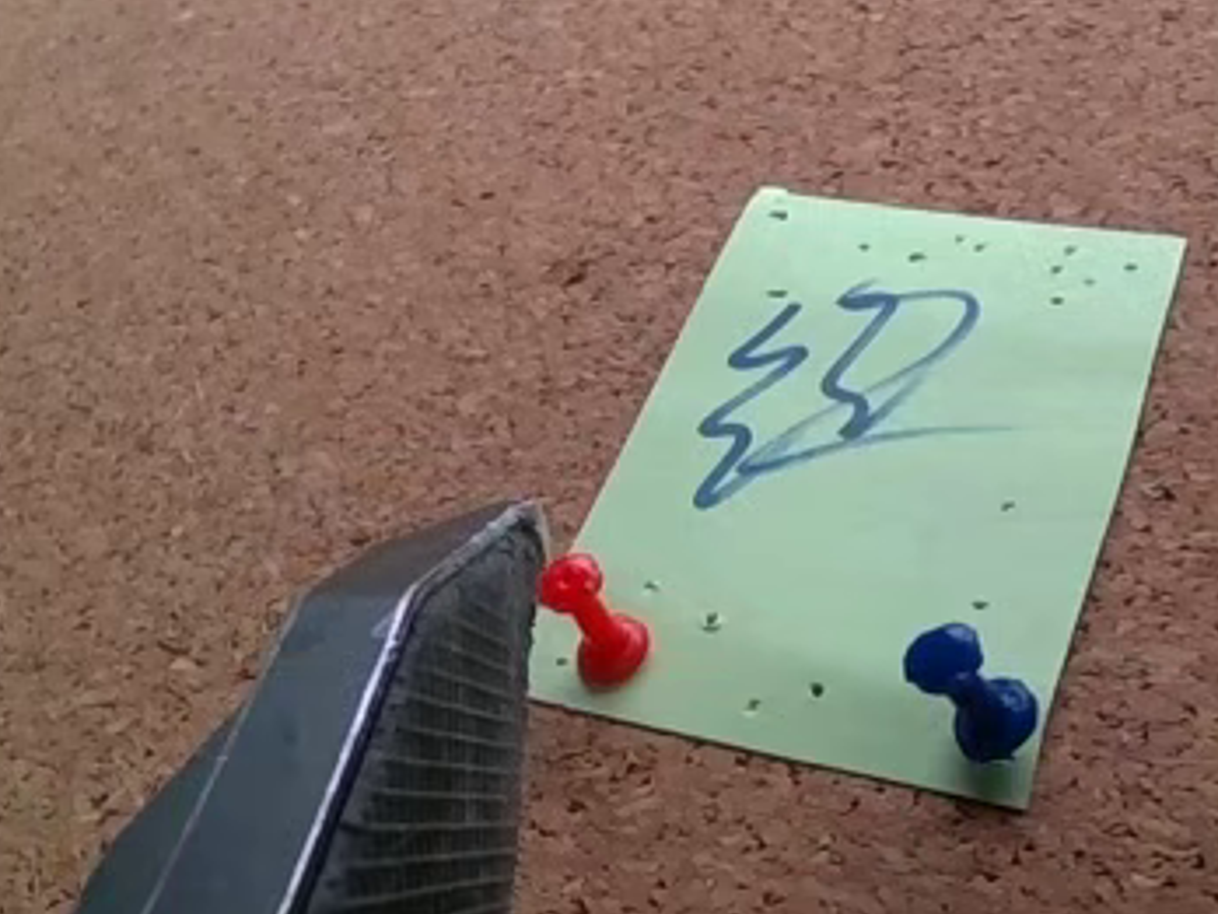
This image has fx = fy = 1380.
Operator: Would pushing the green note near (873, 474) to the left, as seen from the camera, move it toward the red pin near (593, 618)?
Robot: yes
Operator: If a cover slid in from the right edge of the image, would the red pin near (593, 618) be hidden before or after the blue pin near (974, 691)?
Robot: after
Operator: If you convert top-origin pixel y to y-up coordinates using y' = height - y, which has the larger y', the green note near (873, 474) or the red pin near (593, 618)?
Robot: the green note
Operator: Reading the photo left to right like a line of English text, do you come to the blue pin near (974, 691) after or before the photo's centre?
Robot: after
